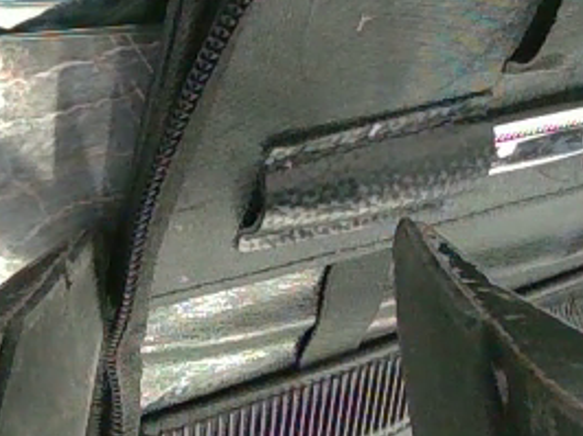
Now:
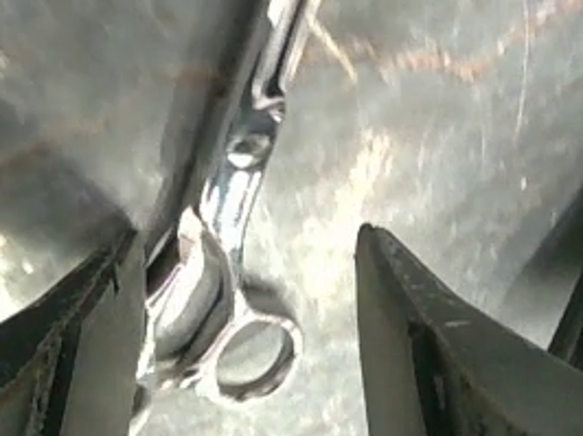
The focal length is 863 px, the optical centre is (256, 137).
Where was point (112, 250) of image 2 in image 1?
on the gripper
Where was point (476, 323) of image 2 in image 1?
on the gripper
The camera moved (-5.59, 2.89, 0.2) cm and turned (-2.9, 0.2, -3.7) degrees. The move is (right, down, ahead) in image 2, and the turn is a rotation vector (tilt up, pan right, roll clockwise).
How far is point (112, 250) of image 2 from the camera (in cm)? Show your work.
Same point in image 1: it moves with the camera, so can't triangulate
Depth by eye ≈ 12.9 cm
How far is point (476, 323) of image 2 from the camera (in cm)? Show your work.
Same point in image 1: it moves with the camera, so can't triangulate
Depth by eye ≈ 9.9 cm
